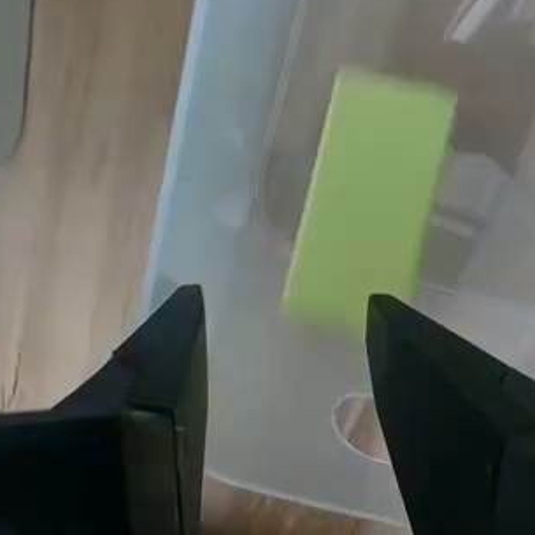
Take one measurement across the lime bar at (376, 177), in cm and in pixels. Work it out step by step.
True span ≈ 5.7 cm
Opposite edges: (341, 326), (400, 78)
Apparent span = √((400 - 341)² + (326 - 78)²) = 255 px
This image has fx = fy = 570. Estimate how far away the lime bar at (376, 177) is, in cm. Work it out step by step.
Distance = focal length × true span / apparent span = 570 × 5.7 / 255 = 12.7 cm
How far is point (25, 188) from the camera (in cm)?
17.8
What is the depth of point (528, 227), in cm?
16.6
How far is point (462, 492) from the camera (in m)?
0.068
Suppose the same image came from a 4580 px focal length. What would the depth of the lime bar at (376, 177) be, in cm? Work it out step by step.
Distance = focal length × true span / apparent span = 4580 × 5.7 / 255 = 102.4 cm
